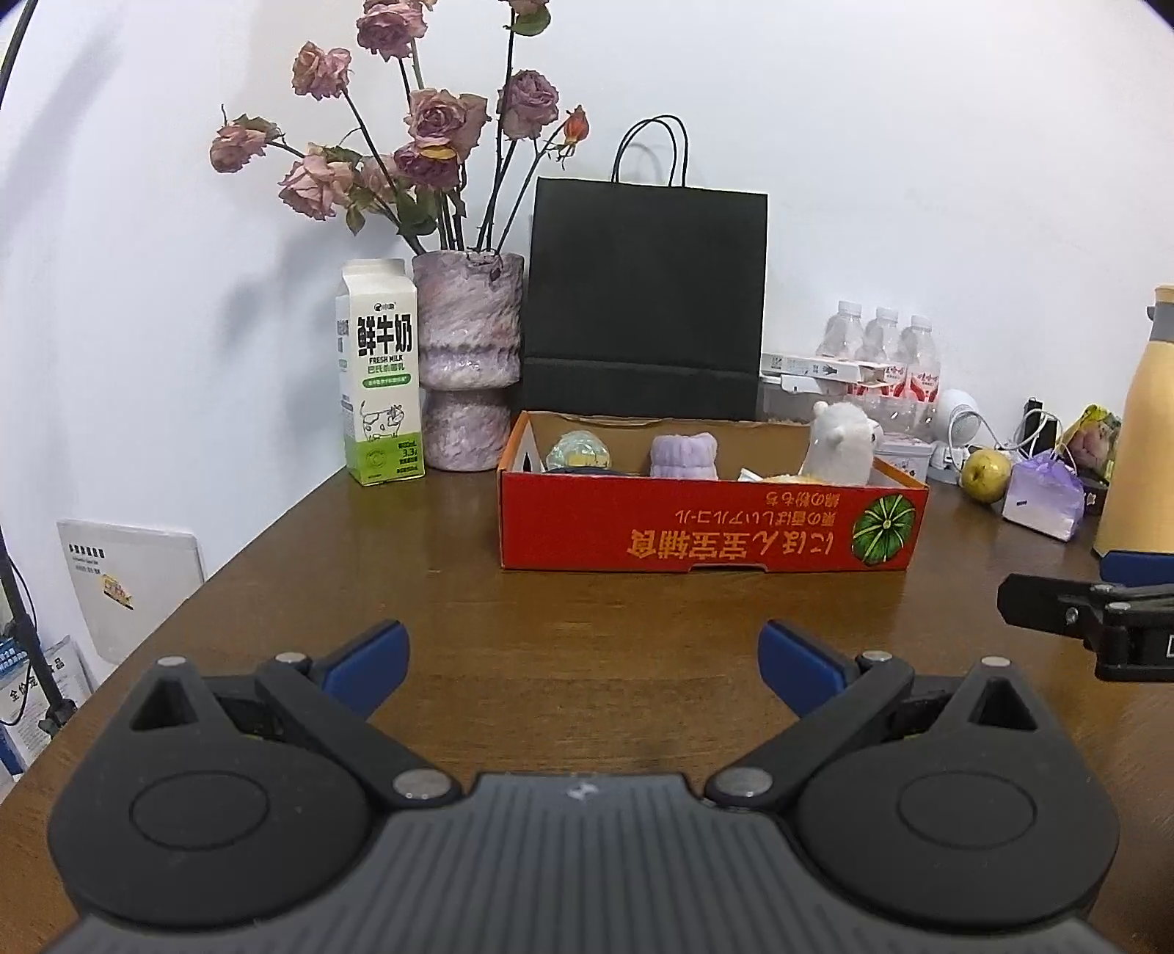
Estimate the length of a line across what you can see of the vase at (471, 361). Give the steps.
Physical size ~ 10.6 cm
Edge pixels: (420, 361), (519, 361)
Size in the image = 519 - 420 = 99 px
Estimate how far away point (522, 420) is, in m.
0.52
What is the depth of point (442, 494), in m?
0.52
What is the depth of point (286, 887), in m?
0.04
